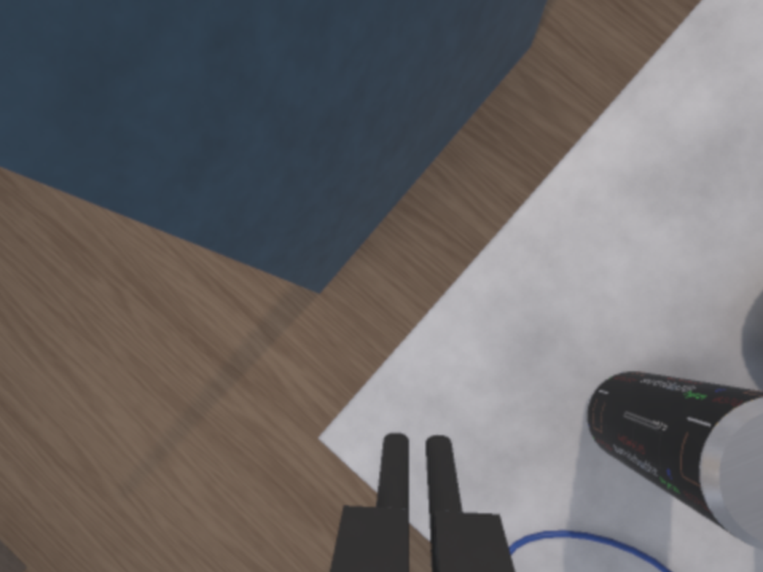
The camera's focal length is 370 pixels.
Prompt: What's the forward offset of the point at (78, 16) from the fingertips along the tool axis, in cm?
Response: Estimated 19.8 centimeters.

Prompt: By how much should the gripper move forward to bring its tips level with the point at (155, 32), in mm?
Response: Approximately 252 millimeters.

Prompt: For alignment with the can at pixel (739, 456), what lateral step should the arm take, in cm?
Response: From here, 13.2 centimeters to the right.

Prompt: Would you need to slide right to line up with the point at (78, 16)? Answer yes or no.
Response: no

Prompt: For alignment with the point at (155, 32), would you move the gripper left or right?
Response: Left, that's it.

